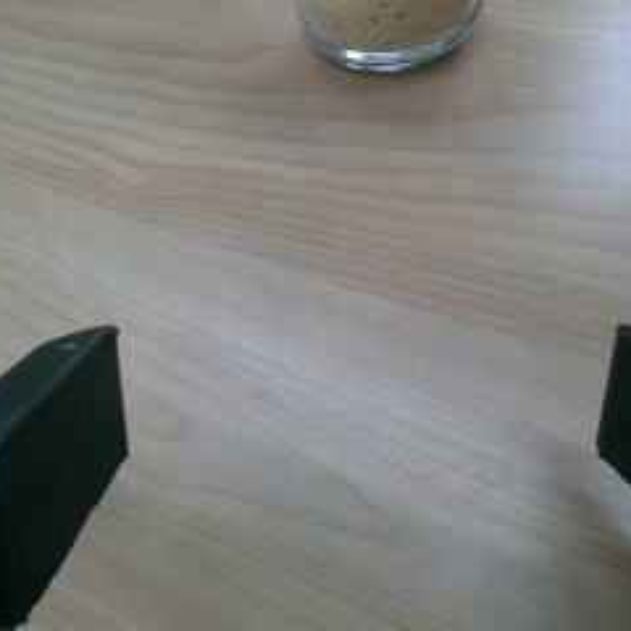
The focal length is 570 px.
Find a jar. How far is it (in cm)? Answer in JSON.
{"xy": [379, 35], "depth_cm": 16.6}
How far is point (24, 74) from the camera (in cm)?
20.8
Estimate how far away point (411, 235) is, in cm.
14.6
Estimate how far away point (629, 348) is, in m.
0.085
